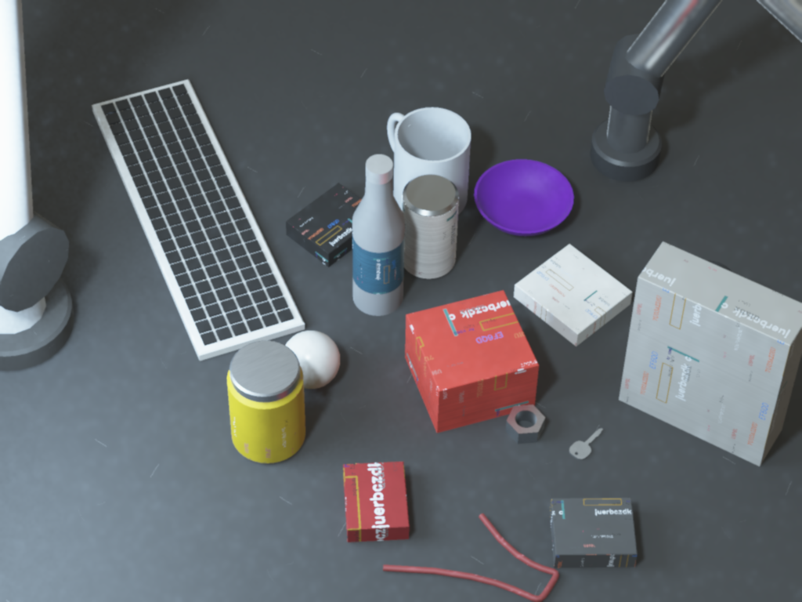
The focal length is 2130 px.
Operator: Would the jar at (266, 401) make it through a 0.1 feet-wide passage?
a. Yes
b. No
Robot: b.
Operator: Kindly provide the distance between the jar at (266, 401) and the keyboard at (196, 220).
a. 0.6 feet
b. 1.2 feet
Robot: b.
